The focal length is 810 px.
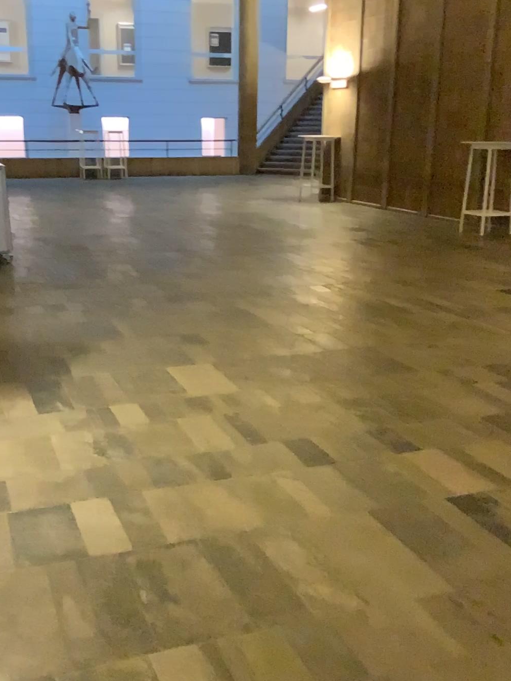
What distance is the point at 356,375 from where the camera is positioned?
484cm

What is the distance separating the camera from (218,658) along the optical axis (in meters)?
2.30

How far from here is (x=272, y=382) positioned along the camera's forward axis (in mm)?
4684

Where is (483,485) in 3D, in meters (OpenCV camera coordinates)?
(0.96, 0.62, 3.47)

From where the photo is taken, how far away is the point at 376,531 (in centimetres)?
306

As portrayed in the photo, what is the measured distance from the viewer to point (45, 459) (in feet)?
11.9

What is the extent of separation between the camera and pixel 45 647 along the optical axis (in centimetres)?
232

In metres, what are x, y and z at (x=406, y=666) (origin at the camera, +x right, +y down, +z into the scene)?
(0.43, 0.93, 2.30)

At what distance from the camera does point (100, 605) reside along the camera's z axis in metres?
2.54

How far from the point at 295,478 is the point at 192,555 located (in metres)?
0.77

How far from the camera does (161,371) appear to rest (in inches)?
190

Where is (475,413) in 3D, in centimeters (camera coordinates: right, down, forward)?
(115, 38, 432)

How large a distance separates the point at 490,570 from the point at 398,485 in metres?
0.69

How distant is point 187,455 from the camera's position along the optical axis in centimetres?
370
